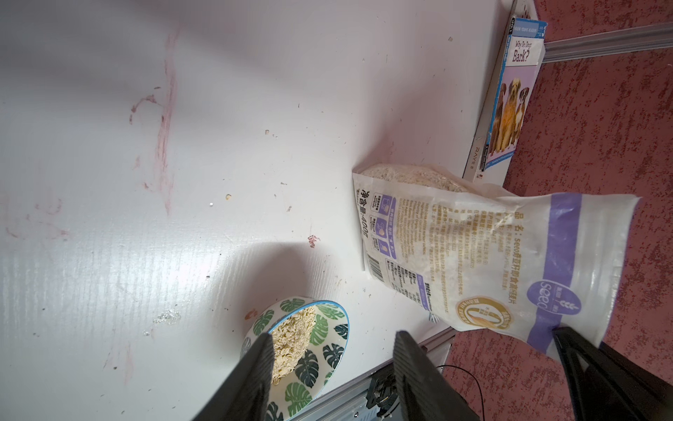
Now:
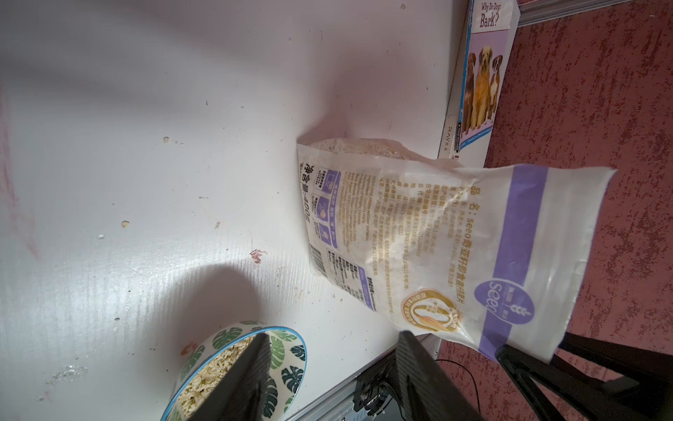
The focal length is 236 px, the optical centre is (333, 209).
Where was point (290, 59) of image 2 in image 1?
[361, 76]
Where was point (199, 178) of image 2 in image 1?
[283, 166]
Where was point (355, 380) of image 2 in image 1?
[371, 377]
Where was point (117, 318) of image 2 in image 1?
[208, 276]
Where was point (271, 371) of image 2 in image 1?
[313, 347]
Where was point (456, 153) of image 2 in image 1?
[481, 172]
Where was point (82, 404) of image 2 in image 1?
[171, 346]
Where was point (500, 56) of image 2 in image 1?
[526, 88]
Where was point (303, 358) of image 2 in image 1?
[345, 336]
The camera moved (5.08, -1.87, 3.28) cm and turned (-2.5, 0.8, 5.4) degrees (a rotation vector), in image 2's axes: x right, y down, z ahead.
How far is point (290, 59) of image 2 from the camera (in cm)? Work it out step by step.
In image 1: (361, 76)
Lens distortion: small, but non-square pixels can throw off triangulation
Depth ≈ 20.6 cm
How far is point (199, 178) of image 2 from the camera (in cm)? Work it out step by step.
In image 1: (283, 166)
Lens distortion: small
Without the rotation = (283, 166) rotated by (2.5, -0.8, -5.4) degrees = (275, 160)
Shift in x = 275 − 199 = 76 px
Pixels from centre = 275 − 333 = -58 px
Depth = (focal length × move right − pixels from centre × move ahead) / shift = (236 × 5.08 − (-58) × 3.28) / 76 = (1198.88 − (-190.24)) / 76 = 1389.12 / 76 = 18.3 cm
